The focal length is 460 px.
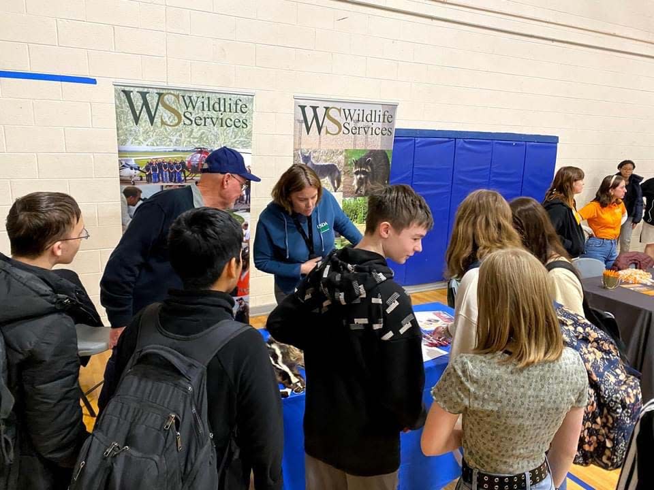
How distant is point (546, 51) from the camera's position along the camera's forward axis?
5.60 m

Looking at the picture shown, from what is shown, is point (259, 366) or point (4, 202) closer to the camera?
point (259, 366)

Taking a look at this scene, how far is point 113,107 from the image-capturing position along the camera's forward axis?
11.7 ft

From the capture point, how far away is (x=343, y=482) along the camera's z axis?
1.50 m

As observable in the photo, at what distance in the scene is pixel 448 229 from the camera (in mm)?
5414

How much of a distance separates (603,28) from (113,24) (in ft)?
19.2

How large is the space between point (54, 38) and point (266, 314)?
9.33 feet

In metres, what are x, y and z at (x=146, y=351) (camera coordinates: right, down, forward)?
(-0.39, 0.23, 1.00)

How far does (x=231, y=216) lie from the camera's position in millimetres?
1159

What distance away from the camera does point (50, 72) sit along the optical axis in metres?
3.30

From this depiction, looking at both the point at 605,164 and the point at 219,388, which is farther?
the point at 605,164

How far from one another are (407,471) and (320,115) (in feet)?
10.7

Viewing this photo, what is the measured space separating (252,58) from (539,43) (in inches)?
143

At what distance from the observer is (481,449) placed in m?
1.25

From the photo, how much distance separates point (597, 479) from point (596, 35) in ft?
18.5

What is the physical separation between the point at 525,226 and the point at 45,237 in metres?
1.84

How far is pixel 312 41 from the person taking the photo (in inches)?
166

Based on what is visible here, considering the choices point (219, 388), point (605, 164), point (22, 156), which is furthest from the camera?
point (605, 164)

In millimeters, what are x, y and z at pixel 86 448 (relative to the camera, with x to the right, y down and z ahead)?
(-512, 434, 986)

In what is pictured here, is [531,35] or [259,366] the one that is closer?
[259,366]

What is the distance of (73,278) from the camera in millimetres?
2371

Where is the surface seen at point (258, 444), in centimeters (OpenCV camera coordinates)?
(-16, 47, 110)

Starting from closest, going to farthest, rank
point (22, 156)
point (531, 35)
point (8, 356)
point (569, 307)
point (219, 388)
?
point (219, 388) → point (8, 356) → point (569, 307) → point (22, 156) → point (531, 35)
